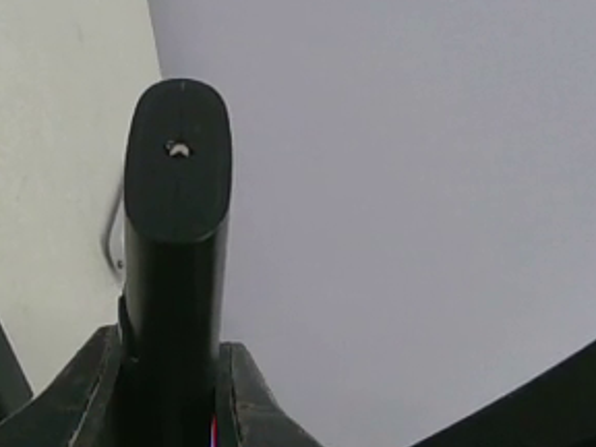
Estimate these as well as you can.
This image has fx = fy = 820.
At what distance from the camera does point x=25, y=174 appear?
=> Approximately 18.9 in
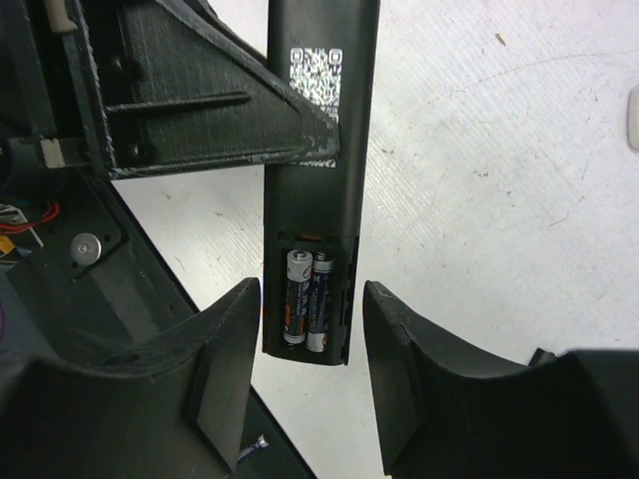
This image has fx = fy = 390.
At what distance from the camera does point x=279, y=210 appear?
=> Approximately 6.1 in
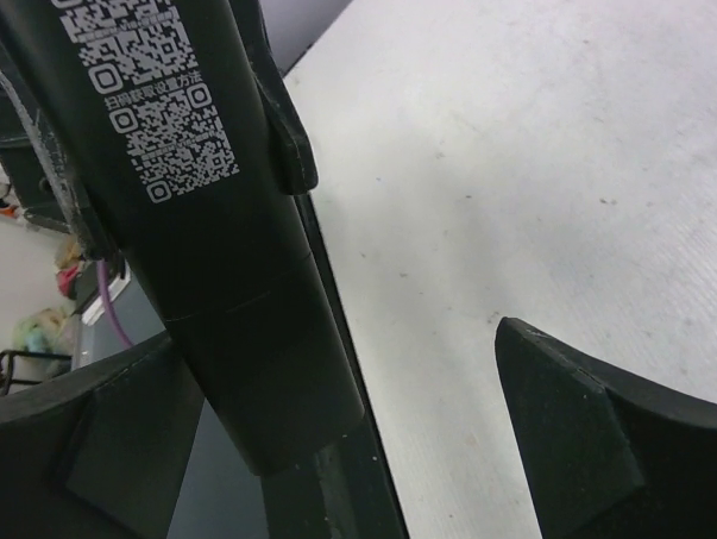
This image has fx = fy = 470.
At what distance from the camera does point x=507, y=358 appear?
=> Approximately 5.6 in
